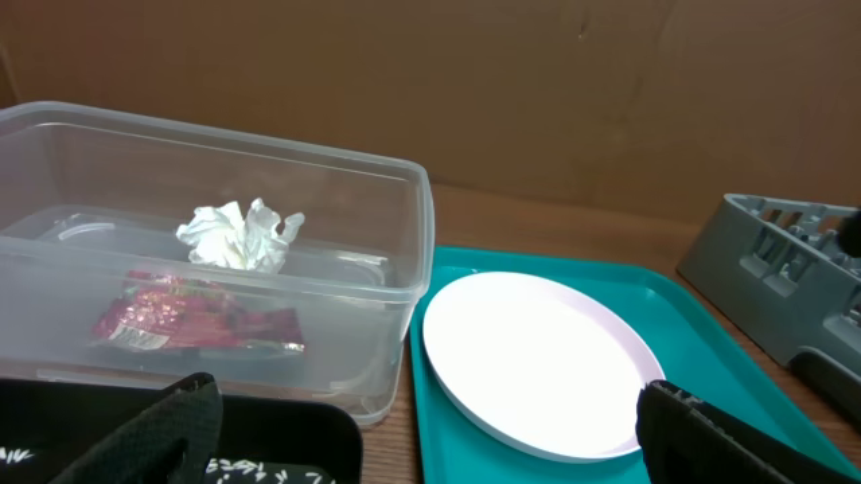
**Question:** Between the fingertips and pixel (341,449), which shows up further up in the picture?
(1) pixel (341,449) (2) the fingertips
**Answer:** (2) the fingertips

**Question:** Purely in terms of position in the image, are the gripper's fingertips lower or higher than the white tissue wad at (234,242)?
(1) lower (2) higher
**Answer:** (1) lower

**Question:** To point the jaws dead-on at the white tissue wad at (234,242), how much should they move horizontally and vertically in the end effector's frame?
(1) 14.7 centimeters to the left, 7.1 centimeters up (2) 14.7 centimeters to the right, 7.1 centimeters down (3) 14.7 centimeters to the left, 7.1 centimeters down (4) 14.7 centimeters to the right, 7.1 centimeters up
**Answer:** (3) 14.7 centimeters to the left, 7.1 centimeters down

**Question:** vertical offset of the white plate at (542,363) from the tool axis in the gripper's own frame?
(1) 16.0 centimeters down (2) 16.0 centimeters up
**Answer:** (1) 16.0 centimeters down

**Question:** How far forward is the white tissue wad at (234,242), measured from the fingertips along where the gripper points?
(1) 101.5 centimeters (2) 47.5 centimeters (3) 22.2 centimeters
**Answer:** (3) 22.2 centimeters

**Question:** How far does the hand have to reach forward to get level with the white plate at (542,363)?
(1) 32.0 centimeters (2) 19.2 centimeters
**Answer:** (2) 19.2 centimeters

